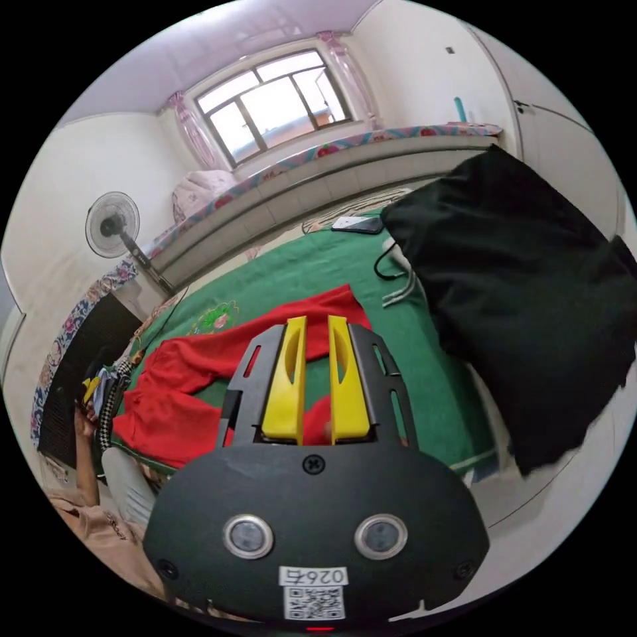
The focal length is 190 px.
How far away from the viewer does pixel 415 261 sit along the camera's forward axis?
21.4 cm

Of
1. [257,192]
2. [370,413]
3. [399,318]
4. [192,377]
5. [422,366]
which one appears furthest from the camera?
[257,192]

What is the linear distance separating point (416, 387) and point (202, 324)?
641mm

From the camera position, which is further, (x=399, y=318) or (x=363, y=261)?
(x=363, y=261)

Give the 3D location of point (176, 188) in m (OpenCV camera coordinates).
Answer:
(-1.915, -1.786, 1.633)

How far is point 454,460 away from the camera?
0.15 metres

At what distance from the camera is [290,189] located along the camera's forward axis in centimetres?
107.1

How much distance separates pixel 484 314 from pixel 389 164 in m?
1.41

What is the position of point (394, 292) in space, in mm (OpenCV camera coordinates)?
(143, -60, 344)

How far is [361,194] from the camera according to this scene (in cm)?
114.0

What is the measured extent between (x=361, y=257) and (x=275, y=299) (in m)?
0.24

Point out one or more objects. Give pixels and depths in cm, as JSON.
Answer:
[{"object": "green bed cover", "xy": [425, 371], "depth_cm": 23.3}]

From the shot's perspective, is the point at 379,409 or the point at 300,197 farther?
the point at 300,197

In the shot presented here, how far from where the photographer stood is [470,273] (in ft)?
0.53

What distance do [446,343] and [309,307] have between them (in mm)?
258

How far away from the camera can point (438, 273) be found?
18.9 cm

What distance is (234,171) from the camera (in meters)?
2.37

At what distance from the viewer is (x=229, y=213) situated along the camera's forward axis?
1.12 metres
